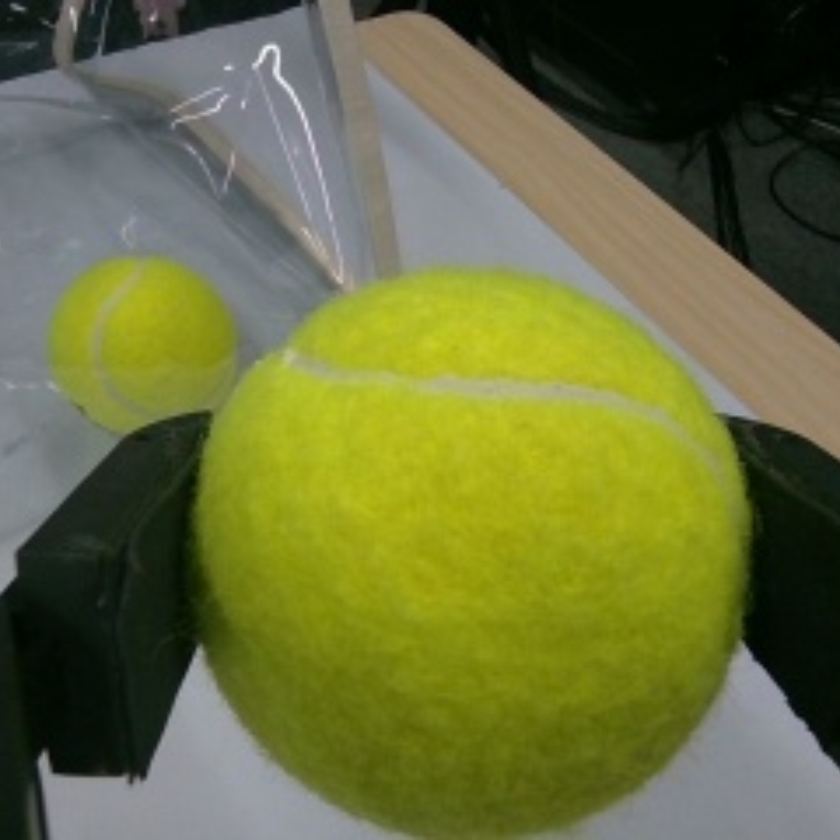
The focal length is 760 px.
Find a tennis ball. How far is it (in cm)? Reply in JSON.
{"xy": [474, 516], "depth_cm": 6.9}
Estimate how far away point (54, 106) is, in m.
0.407
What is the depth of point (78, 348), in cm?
25.3
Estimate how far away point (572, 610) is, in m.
0.069
